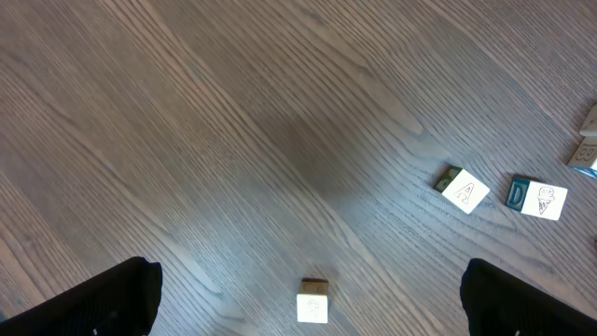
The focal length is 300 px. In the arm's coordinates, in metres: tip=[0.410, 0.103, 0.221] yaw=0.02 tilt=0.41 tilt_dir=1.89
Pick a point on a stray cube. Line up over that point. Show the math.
Stray cube: at (312, 297)
Where the gripper would land: (326, 187)
Offset right in the picture ≈ -0.011 m
Offset up in the picture ≈ -0.108 m
Picture right, in the arm's axes = (cos(yaw), sin(yaw)) = (cos(0.02), sin(0.02)) = (1.000, 0.020)
Picture up, in the arm's axes = (-sin(yaw), cos(yaw)) = (-0.020, 1.000)
Move = offset right × picture right + offset up × picture up = -0.011 × (1.000, 0.020) + (-0.108) × (-0.020, 1.000) = (-0.009, -0.108) m
Goal = tip + move = (0.410, 0.103) + (-0.009, -0.108) = (0.401, -0.005) m
Distance to move = √((-0.009)² + (-0.108)²) = 0.108 m
Lined up already (within 0.02 m)? 0.108 ≥ 0.02, so no
